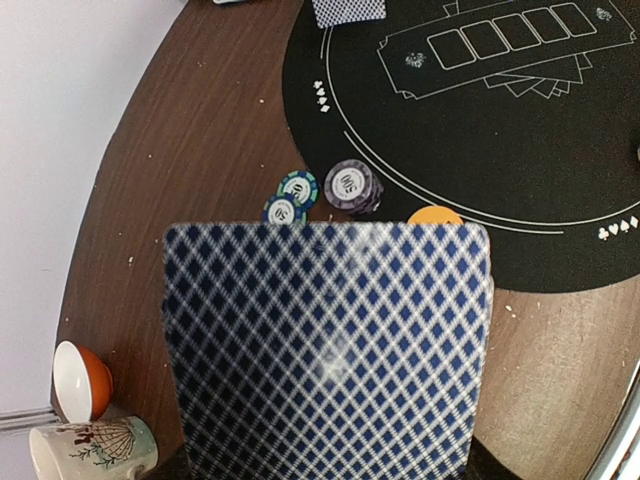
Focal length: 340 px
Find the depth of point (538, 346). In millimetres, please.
roughly 209 millimetres
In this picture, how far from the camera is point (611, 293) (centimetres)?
roughly 19.1 centimetres
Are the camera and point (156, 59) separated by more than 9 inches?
yes
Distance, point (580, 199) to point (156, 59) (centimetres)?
roughly 59.6 centimetres
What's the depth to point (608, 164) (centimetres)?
roughly 20.1 centimetres
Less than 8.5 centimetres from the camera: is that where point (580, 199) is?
no
